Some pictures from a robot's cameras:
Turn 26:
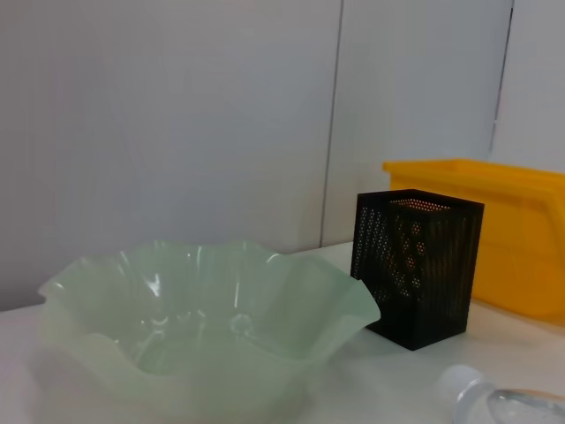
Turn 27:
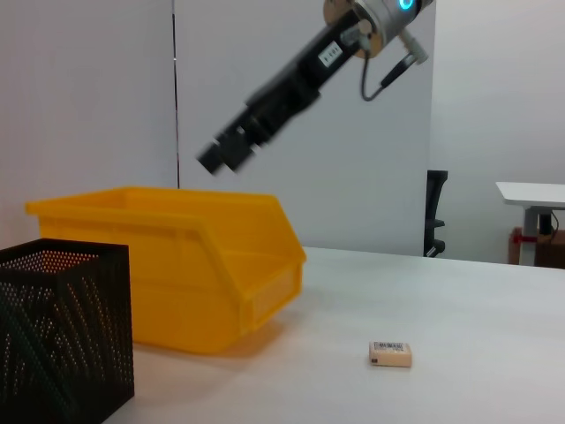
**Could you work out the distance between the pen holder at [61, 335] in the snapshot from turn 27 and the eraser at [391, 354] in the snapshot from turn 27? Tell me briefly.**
The distance is about 249 mm.

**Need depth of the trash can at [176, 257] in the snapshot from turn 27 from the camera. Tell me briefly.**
Somewhere near 432 mm.

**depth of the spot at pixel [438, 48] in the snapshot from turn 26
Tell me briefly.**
770 mm from the camera.

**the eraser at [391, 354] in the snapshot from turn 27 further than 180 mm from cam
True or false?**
true

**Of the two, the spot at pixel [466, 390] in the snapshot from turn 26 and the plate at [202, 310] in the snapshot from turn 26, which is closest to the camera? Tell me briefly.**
It's the spot at pixel [466, 390] in the snapshot from turn 26.

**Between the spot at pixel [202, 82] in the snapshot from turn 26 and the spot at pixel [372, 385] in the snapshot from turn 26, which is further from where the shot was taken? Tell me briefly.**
The spot at pixel [202, 82] in the snapshot from turn 26, by depth.

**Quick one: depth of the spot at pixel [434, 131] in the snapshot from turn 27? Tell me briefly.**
About 2605 mm.

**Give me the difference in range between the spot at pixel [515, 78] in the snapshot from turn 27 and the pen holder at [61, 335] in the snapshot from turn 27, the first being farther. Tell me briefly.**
2158 mm behind.

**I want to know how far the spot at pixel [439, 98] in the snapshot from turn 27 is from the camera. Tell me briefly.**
Estimated at 2570 mm.

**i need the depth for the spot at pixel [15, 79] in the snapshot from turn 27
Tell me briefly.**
That's 579 mm.

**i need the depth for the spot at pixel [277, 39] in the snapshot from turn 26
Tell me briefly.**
579 mm, roughly.

